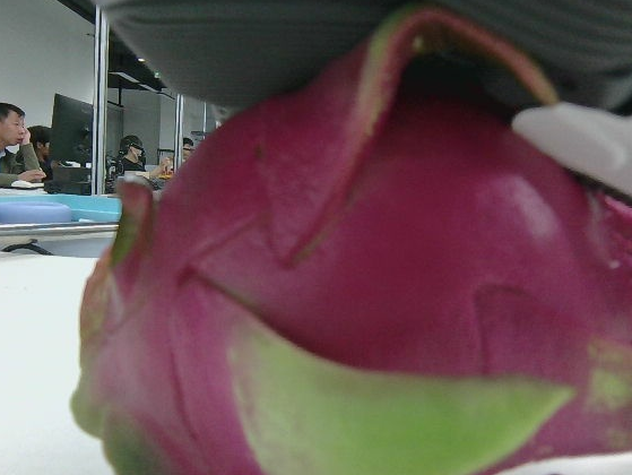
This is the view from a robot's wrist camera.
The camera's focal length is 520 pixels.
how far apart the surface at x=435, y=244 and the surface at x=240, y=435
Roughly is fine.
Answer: 4 centimeters
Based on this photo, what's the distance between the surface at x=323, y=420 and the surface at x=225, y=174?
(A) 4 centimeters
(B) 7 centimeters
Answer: A
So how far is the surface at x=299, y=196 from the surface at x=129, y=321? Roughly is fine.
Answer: 4 centimeters
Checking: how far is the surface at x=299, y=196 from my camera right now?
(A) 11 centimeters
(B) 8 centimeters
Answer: B
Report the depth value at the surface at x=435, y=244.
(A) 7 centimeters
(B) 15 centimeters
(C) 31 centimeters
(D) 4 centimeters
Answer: A
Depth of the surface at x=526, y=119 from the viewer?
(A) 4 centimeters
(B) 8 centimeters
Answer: B
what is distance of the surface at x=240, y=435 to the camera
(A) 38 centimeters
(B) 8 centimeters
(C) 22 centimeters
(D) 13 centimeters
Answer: B
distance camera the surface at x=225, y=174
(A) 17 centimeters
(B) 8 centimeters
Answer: B
